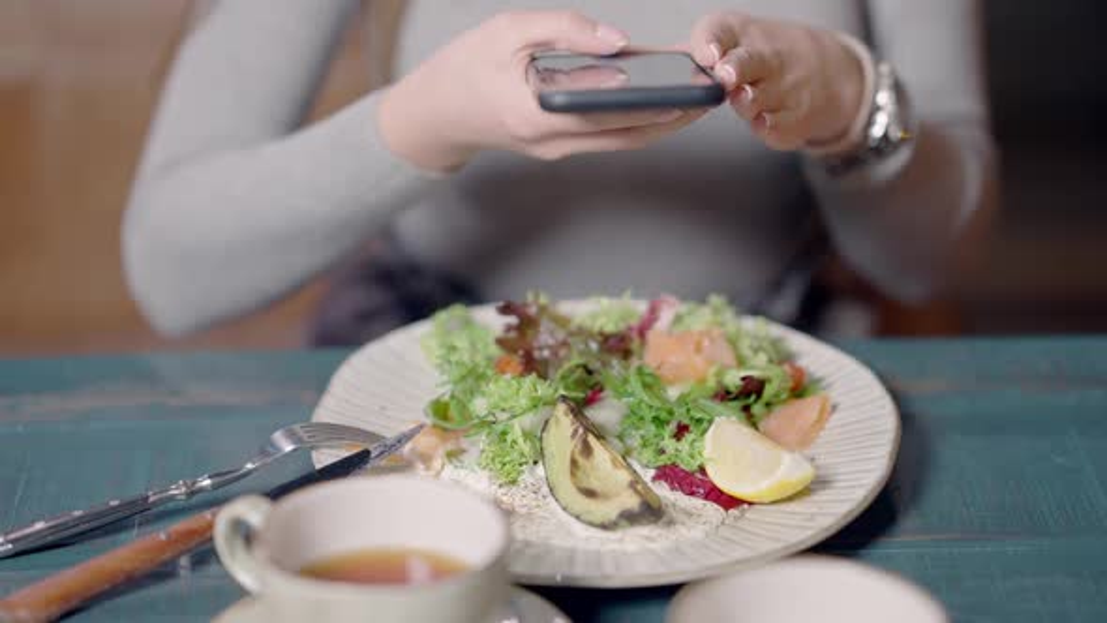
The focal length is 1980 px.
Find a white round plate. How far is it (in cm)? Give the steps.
Position in the image: (736, 541)
Edges: (314, 417), (877, 490)
Apparent size = sqrt((877 - 314)^2 + (490 - 417)^2) = 568 px
Real size ≈ 32.1 cm
Depth = focal length * real size / apparent size = 1980 * 32.1 / 568 = 111.9 cm
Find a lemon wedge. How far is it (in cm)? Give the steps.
Position in the image: (753, 464)
Edges: (704, 441), (803, 486)
Apparent size = sqrt((803 - 704)^2 + (486 - 441)^2) = 109 px
Real size ≈ 6.0 cm
Depth = focal length * real size / apparent size = 1980 * 6.0 / 109 = 109.0 cm
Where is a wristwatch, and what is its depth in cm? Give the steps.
Position in the image: (880, 130)
Edges: (845, 175), (901, 83)
Apparent size = sqrt((901 - 845)^2 + (175 - 83)^2) = 108 px
Real size ≈ 7.5 cm
Depth = focal length * real size / apparent size = 1980 * 7.5 / 108 = 137.5 cm
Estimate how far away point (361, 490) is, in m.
0.931
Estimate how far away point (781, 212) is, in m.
1.573
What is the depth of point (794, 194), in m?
1.575
